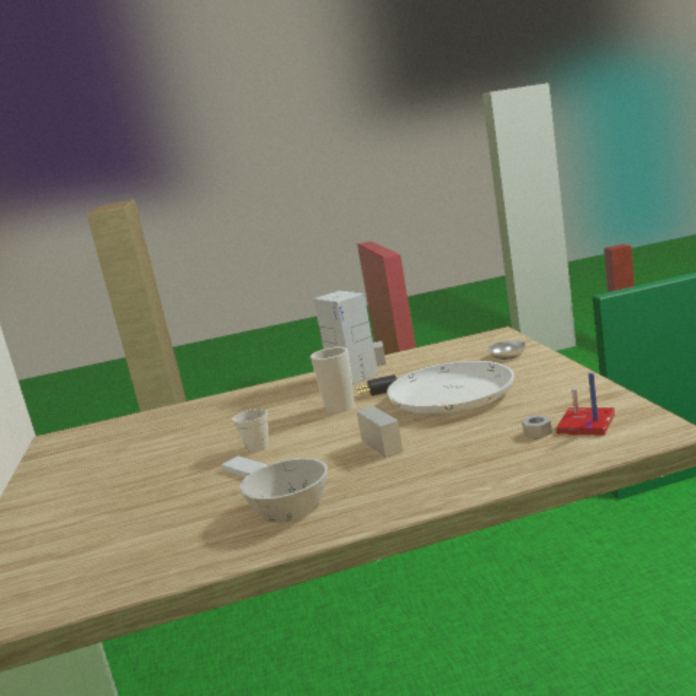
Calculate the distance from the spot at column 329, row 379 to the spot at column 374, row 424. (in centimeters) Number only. 18.2
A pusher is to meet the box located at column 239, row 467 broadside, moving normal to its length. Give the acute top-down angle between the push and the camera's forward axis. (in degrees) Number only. 47
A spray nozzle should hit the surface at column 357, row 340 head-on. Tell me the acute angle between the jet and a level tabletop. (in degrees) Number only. 0
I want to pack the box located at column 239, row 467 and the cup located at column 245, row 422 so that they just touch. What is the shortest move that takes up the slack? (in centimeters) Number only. 2.6
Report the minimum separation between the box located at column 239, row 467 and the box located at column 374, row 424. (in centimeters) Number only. 12.6
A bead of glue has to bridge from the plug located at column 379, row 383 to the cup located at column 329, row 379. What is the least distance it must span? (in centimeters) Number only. 1.4
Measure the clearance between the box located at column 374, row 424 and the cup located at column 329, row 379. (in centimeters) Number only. 12.0
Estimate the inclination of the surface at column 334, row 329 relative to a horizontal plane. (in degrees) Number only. 90
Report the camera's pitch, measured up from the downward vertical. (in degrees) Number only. 75
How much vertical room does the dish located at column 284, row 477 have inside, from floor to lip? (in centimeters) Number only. 3.5
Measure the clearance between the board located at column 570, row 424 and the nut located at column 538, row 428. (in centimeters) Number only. 0.6
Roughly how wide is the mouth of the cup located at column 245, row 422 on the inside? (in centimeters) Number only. 4.4
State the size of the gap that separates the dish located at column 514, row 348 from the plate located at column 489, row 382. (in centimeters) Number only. 6.3
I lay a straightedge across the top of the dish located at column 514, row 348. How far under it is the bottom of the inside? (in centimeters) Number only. 1.3
